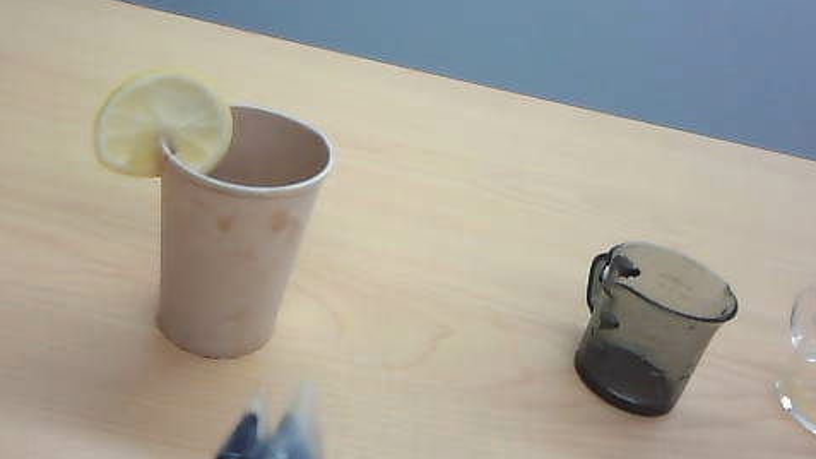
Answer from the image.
(1) To get the lemon slice at (158, 107) out of the picture by the shortest sideways route, do I slide it right or left?
Solution: left
(2) If you faced the camera, which of your ears, right or left, would be farther from the paper cup at (233, 223)?
Solution: left
